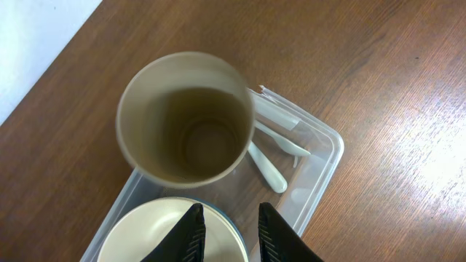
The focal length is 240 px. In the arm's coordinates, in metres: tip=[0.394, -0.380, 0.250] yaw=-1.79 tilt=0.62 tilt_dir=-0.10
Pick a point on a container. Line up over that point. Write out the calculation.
Container: pixel (237, 193)
Going straight down, the gripper lands at: (247, 183)
Offset right in the picture: about -0.015 m
Offset up in the picture: about -0.016 m
Picture right, in the arm's axes = (cos(yaw), sin(yaw)) = (cos(-1.79), sin(-1.79)) = (-0.217, -0.976)
Picture up, in the arm's axes = (-sin(yaw), cos(yaw)) = (0.976, -0.217)
Move = offset right * picture right + offset up * picture up = -0.015 * (-0.217, -0.976) + (-0.016) * (0.976, -0.217) = (-0.012, 0.018) m
New position = tip + move = (0.394, -0.380) + (-0.012, 0.018) = (0.382, -0.362) m
Distance to move = sqrt((-0.012)^2 + 0.018^2) = 0.022 m
Lined up before the move (within 0.02 m)? 0.022 >= 0.02, so no
